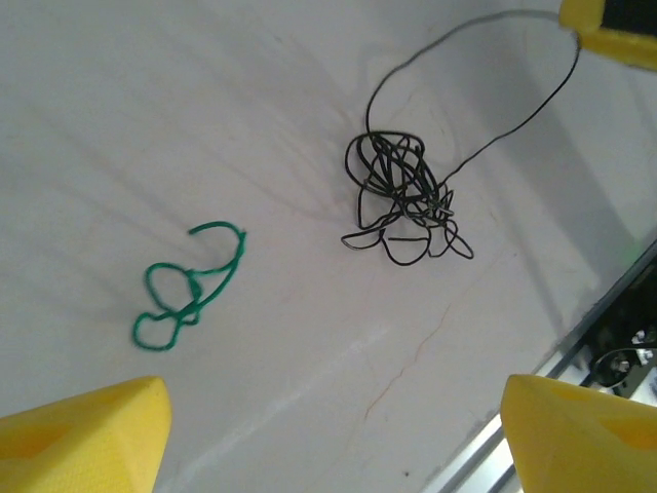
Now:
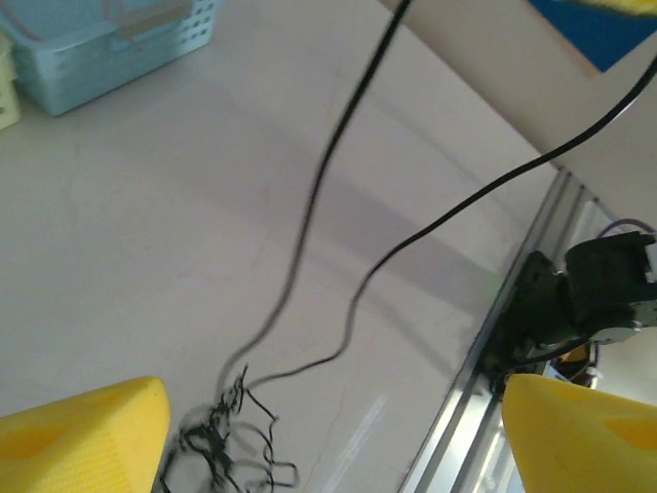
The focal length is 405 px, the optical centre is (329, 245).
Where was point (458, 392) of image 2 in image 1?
[559, 356]
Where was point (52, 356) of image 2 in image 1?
[129, 129]
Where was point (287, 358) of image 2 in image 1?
[400, 245]
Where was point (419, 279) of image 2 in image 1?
[561, 213]
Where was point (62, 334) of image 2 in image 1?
[146, 104]
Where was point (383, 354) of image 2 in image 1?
[500, 283]
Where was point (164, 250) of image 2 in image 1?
[294, 50]
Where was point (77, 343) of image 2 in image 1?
[162, 124]
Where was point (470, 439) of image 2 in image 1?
hidden
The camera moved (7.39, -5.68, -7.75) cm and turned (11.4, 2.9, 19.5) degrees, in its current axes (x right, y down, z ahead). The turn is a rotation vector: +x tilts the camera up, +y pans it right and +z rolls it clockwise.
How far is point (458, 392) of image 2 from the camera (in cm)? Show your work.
In image 1: (559, 356)
Lens distortion: small
With the camera's turn undone = (559, 356) rotated by (-11.4, -2.9, -19.5) degrees = (583, 357)
Parallax in x = 583 - 458 = 125 px
Pixels from centre = 583 - 329 = 254 px
Depth = (focal length * move right - pixels from centre * move ahead) / parallax = (405 * 7.39 - 254 * (-7.75)) / 125 = (2992.95 - (-1968.5)) / 125 = 4961.45 / 125 = 39.7 cm
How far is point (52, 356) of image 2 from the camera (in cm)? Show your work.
In image 1: (129, 129)
Lens distortion: small
With the camera's turn undone = (129, 129) rotated by (-11.4, -2.9, -19.5) degrees = (93, 285)
Parallax in y = 285 - 356 = -71 px
Pixels from centre = 285 - 245 = 40 px
Depth = (focal length * move down - pixels from centre * move ahead) / parallax = (405 * (-5.68) - 40 * (-7.75)) / (-71) = (-2300.4 - (-310)) / (-71) = -1990.4 / (-71) = 28.0 cm
